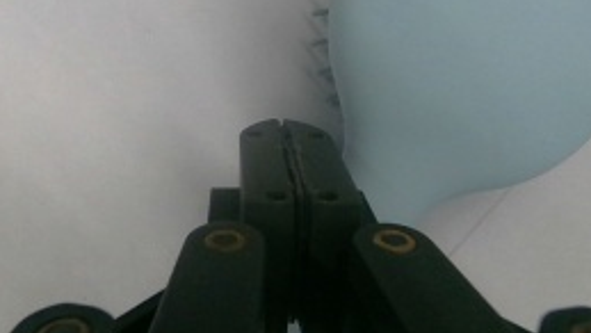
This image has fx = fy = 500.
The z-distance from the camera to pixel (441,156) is 9.4 cm.
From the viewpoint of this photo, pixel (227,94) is 13.1 cm away.
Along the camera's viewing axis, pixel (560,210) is 14.9 cm out.
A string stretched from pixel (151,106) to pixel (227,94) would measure 2.0 cm.
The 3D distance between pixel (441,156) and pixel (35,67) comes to 10.1 cm.
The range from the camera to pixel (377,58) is 8.8 cm.
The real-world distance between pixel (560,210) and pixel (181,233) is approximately 10.7 cm.
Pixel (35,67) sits 12.2 cm from the camera.
